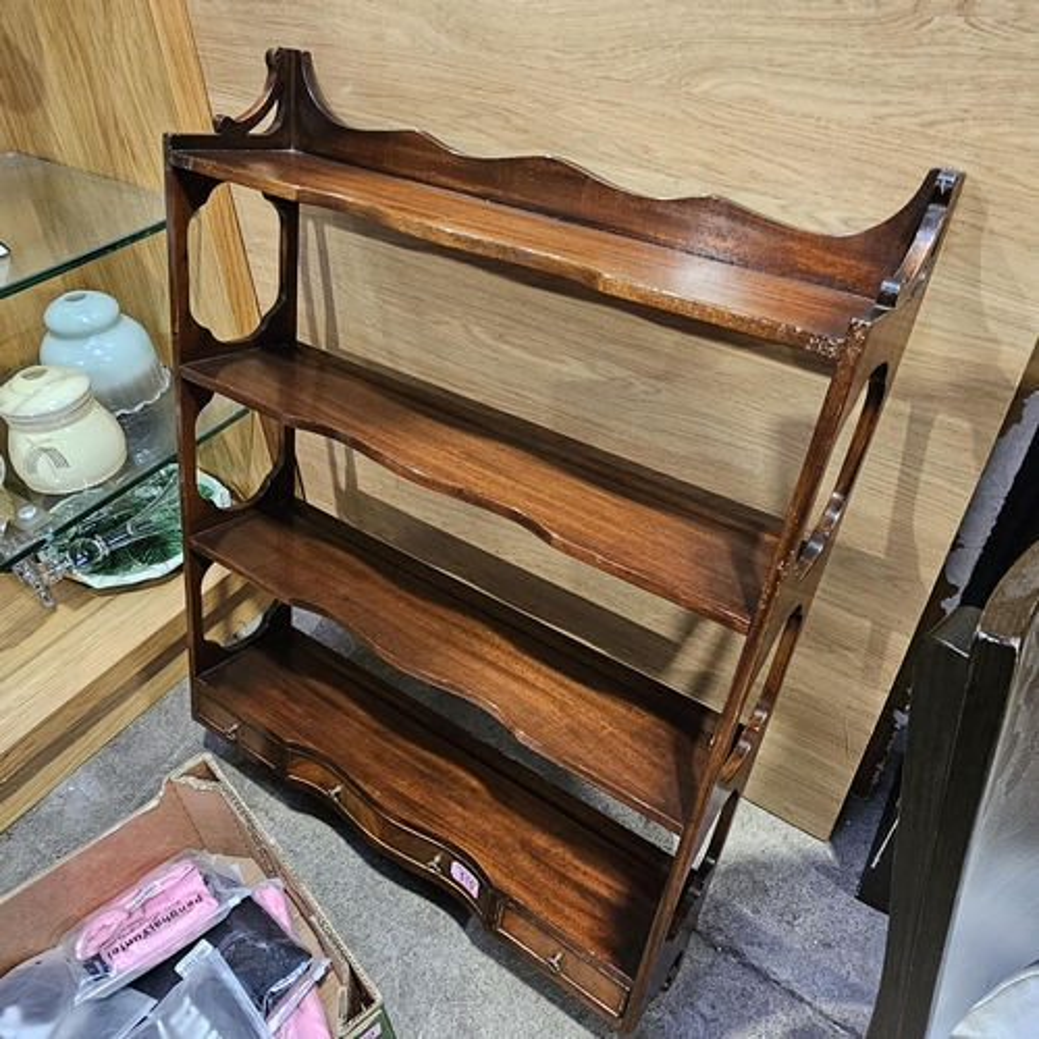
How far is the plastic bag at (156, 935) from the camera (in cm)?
101.9
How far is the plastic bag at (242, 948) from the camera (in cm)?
100.4
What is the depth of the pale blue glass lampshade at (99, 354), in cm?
134.1
